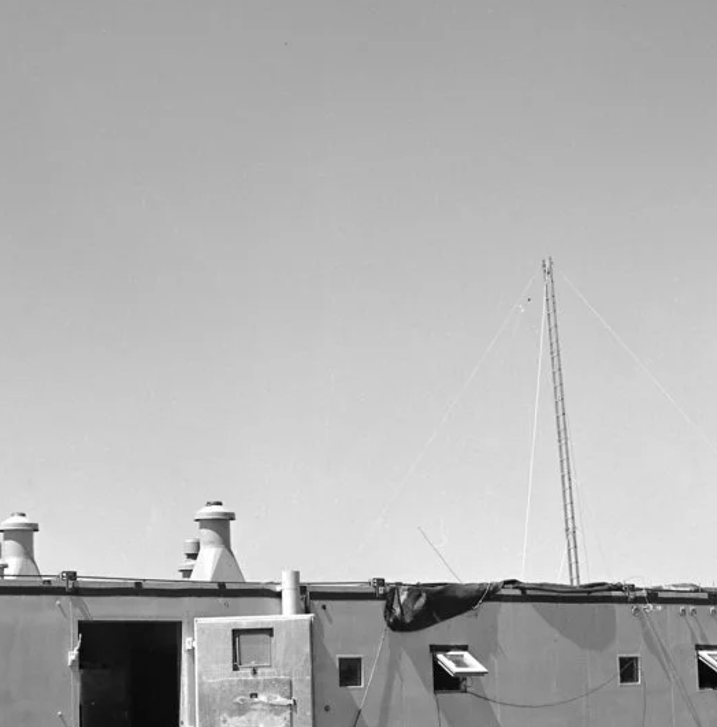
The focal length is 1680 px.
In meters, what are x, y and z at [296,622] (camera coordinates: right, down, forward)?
(-0.70, 2.92, 18.82)

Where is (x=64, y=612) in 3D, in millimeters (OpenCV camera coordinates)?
(-3206, 2723, 18143)

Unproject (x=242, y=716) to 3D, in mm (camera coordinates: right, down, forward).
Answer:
(-1283, 3931, 18499)

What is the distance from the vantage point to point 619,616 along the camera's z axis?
71.9ft

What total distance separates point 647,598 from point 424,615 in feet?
11.9

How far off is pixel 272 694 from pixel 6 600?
10.3 feet

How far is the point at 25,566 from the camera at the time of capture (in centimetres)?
2115

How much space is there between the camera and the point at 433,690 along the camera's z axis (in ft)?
66.2

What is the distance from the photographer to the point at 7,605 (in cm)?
1781

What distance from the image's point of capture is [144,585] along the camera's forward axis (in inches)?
739

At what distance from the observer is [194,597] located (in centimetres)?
1914

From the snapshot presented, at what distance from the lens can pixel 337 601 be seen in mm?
19790

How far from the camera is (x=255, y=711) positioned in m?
18.5

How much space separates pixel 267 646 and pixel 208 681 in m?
0.76

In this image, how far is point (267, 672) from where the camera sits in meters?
18.6
